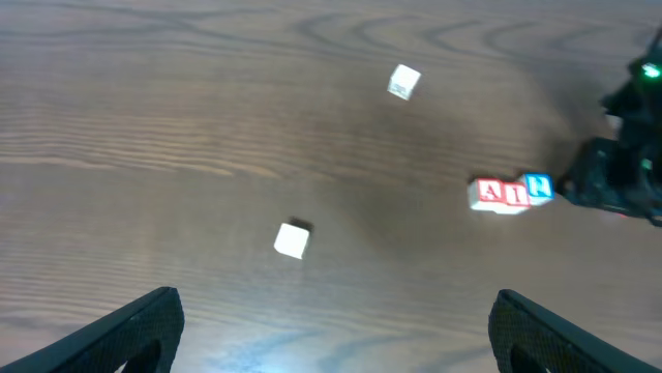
Question: Report the depth value at pixel (434, 297).
1) 39.0 centimeters
2) 82.5 centimeters
3) 174.9 centimeters
Answer: 1

Question: What's the straight distance from pixel (622, 155) over to pixel (265, 268)?
1) 38.7 centimeters
2) 17.7 centimeters
3) 3.7 centimeters
4) 8.1 centimeters
Answer: 1

Question: Pixel (159, 337) to pixel (641, 249), how far?
1) 36.7 centimeters
2) 25.2 centimeters
3) 53.5 centimeters
Answer: 3

Question: From where the camera is, is pixel (159, 337) the more distant one compared to pixel (641, 249)?
1) No
2) Yes
Answer: 1

Question: Guess how far pixel (622, 155) is from the lens.
1) 31.7 centimeters
2) 53.3 centimeters
Answer: 1

